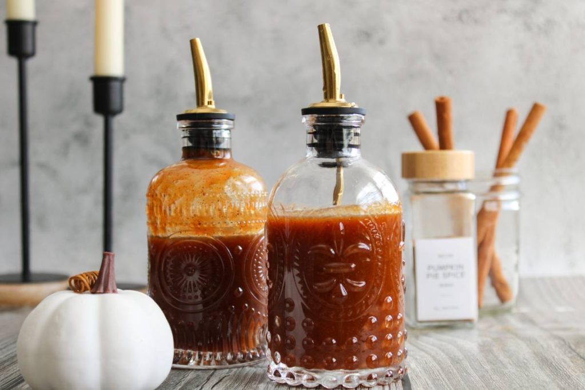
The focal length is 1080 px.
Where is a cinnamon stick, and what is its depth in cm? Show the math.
Location: (491, 217)
Opposite edges: (481, 305), (535, 103)
Span in the image = √((535 − 481)² + (305 − 103)²) = 209 px
Physical span ≈ 15.5 cm
Depth = focal length × physical span ÷ span in the image = 1080 × 15.5 ÷ 209 = 80.1 cm
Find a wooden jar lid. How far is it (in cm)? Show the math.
Location: (439, 165)
Opposite edges: (402, 165), (474, 165)
Span in the image = 474 − 402 = 72 px
Physical span ≈ 5.1 cm
Depth = focal length × physical span ÷ span in the image = 1080 × 5.1 ÷ 72 = 76.5 cm
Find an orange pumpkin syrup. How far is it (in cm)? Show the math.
Location: (337, 291)
Opposite edges: (332, 209), (349, 379)
Span in the image = √((349 − 332)² + (379 − 209)²) = 171 px
Physical span ≈ 9.6 cm
Depth = focal length × physical span ÷ span in the image = 1080 × 9.6 ÷ 171 = 60.6 cm
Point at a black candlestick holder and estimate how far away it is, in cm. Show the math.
Location: (107, 111)
Opposite edges: (105, 76), (120, 288)
Span in the image = √((120 − 105)² + (288 − 76)²) = 213 px
Physical span ≈ 16.6 cm
Depth = focal length × physical span ÷ span in the image = 1080 × 16.6 ÷ 213 = 84.2 cm
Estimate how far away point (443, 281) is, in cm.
75.4
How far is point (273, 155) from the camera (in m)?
0.947
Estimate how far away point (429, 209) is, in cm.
76.6
